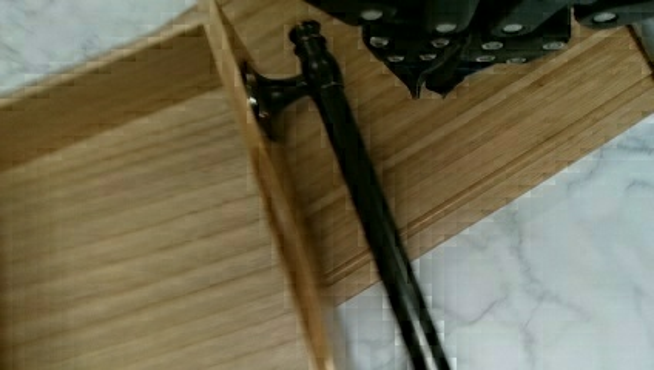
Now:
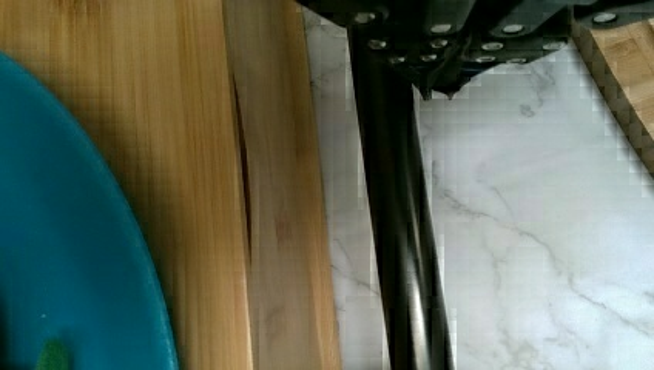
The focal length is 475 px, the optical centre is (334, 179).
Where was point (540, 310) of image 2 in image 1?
out of view
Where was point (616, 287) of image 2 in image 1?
out of view
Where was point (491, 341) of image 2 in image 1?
out of view
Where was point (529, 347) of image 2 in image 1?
out of view
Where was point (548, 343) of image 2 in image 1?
out of view
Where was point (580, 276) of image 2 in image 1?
out of view
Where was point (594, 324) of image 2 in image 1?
out of view
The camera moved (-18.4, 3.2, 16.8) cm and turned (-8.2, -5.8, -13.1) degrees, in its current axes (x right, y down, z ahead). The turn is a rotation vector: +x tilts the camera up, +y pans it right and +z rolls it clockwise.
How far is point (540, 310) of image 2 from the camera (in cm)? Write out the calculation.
Same point in image 1: out of view, so can't triangulate
Depth ≈ 21.8 cm
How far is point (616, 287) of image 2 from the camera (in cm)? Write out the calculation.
Same point in image 1: out of view, so can't triangulate
Depth ≈ 21.1 cm
